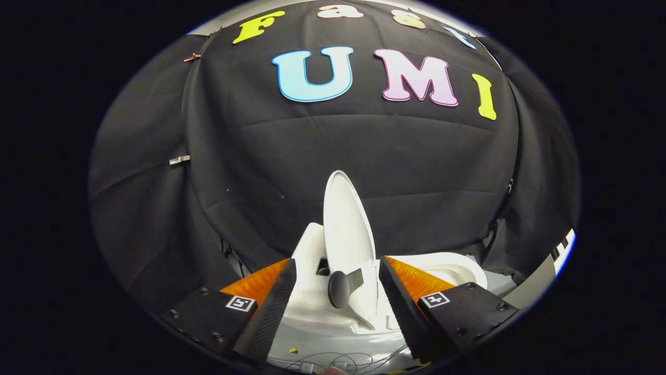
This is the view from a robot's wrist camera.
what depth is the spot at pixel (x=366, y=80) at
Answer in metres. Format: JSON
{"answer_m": 0.500}
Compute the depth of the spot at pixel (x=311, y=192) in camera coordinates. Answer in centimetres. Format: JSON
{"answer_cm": 71.3}
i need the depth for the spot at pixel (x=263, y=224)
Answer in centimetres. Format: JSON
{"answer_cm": 81.7}
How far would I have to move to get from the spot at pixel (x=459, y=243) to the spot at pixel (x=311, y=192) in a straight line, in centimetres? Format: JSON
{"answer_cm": 109.4}
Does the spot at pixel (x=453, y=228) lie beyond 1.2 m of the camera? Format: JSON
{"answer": false}
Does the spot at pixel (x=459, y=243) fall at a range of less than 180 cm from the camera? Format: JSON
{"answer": true}
